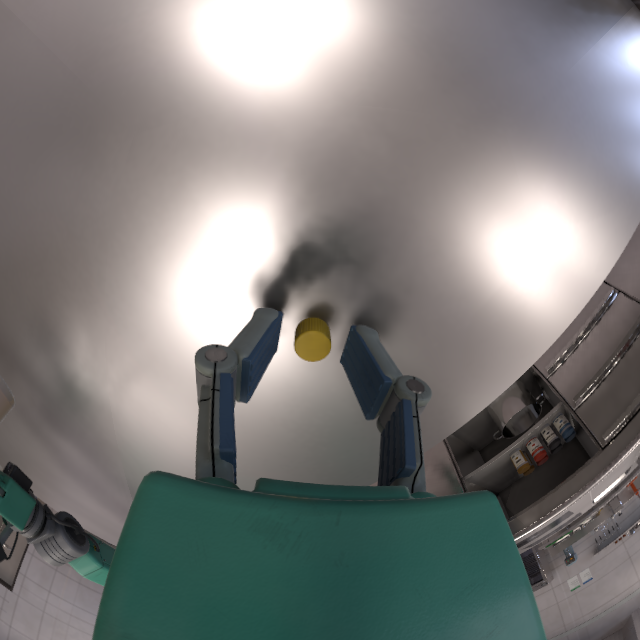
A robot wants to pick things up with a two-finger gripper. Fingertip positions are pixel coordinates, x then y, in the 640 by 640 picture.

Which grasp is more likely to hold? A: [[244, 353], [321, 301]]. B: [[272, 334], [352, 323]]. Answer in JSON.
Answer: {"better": "B", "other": "slips"}

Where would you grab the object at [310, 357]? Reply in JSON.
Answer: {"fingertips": [[274, 335], [350, 334]]}

